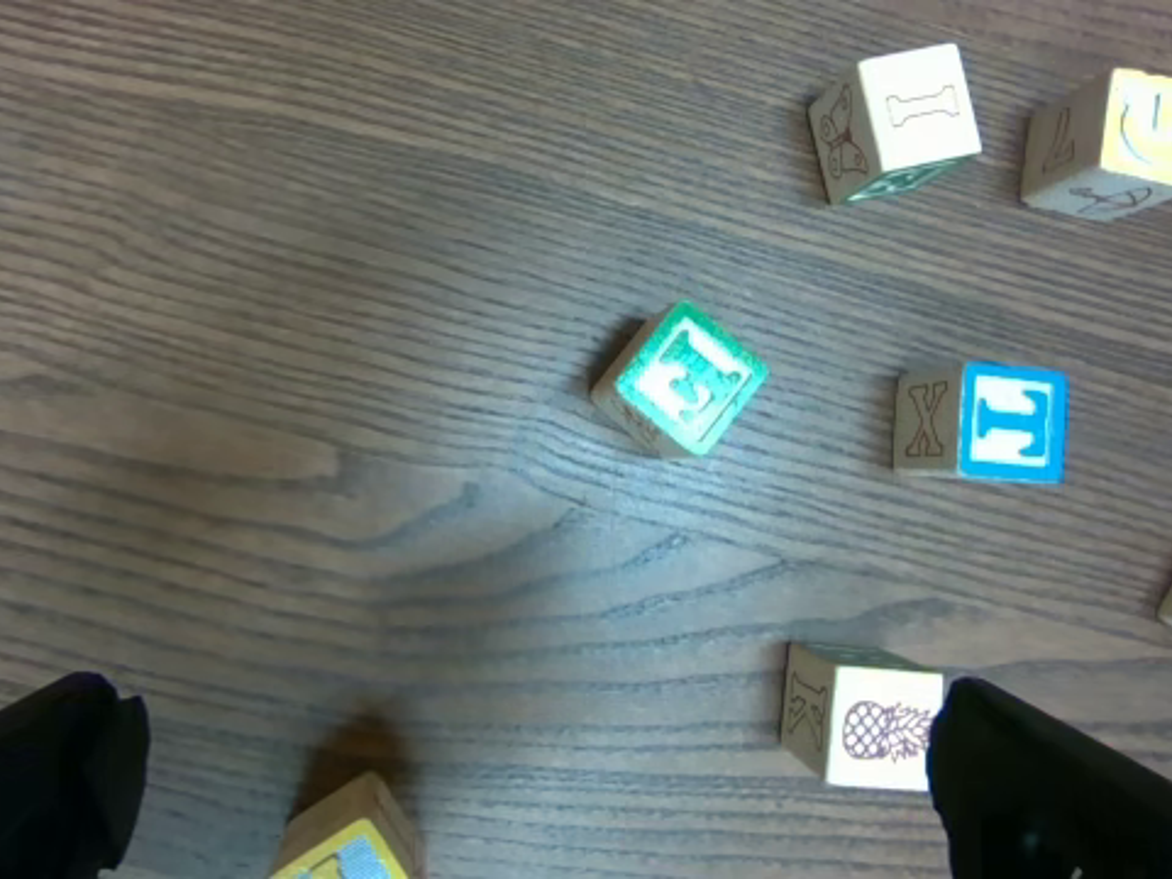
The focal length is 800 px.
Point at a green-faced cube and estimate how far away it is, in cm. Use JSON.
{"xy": [672, 391], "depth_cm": 20.2}
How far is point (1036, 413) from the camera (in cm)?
21.0
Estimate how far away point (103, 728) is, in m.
0.087
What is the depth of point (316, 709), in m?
0.219
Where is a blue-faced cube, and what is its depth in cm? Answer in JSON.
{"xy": [977, 411], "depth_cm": 20.9}
